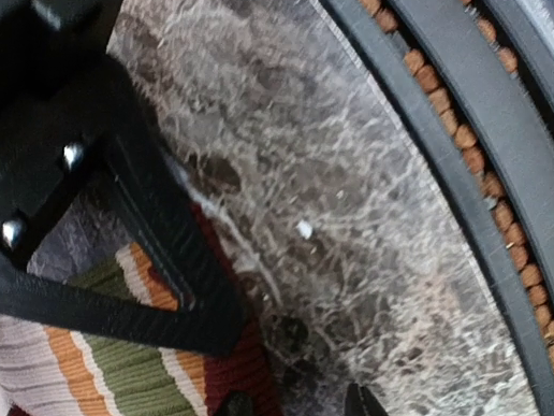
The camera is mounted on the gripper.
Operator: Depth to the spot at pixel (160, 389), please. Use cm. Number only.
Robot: 12.0
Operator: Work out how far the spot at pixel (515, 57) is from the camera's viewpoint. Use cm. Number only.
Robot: 9.5
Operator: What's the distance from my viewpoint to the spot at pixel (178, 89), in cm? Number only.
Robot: 11.7
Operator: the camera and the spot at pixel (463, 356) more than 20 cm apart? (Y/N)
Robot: N
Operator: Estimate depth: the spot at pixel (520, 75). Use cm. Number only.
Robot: 9.6
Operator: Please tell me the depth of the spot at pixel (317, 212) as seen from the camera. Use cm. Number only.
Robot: 11.1
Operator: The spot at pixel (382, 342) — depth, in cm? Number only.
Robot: 10.9
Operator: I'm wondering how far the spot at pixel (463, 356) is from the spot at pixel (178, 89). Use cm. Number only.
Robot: 13.0
